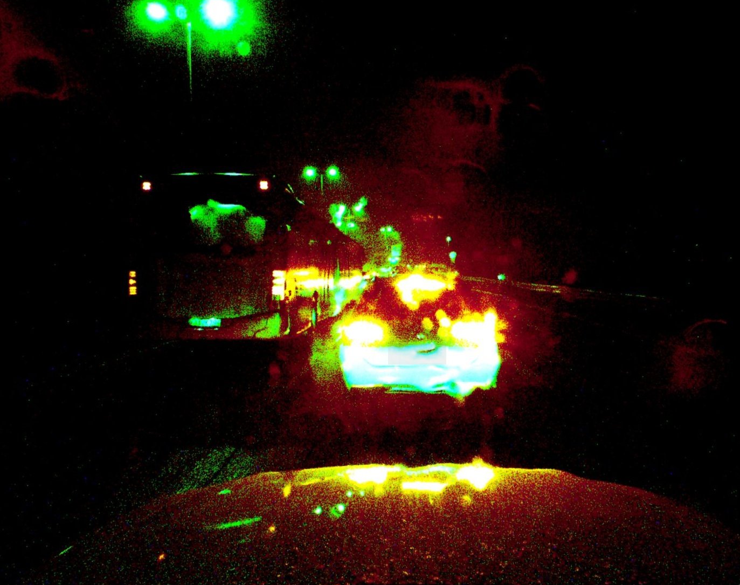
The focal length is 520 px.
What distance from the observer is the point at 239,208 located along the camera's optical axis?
8.39m

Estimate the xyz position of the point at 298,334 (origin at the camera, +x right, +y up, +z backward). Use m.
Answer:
(-1.30, -0.75, -9.77)

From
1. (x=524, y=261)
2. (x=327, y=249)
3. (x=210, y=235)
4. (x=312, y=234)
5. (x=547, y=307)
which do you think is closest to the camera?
(x=210, y=235)

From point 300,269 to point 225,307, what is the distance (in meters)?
1.66

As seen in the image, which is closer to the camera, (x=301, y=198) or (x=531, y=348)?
(x=531, y=348)

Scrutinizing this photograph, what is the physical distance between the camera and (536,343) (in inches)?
408

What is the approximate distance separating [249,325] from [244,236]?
1379mm

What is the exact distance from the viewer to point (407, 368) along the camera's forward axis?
5188mm

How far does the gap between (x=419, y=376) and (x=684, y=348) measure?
676cm

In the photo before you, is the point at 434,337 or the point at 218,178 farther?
the point at 218,178

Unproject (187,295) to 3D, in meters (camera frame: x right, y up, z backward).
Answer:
(-2.87, -0.04, -8.42)

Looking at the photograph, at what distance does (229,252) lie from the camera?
8.37m

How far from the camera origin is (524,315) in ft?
53.6

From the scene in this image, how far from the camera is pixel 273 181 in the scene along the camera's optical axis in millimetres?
8328

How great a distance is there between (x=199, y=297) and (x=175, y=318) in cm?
51

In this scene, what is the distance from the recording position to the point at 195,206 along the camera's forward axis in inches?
330

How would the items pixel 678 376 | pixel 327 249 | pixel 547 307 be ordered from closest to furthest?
1. pixel 678 376
2. pixel 327 249
3. pixel 547 307

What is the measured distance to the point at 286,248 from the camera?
8543 mm

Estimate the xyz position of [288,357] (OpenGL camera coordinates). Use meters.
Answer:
(-1.40, -1.10, -9.13)

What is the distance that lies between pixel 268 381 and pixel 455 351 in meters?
3.37

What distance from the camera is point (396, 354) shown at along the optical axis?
5242 millimetres

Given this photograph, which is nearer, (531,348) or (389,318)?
(389,318)

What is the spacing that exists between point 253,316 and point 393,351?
3797 mm
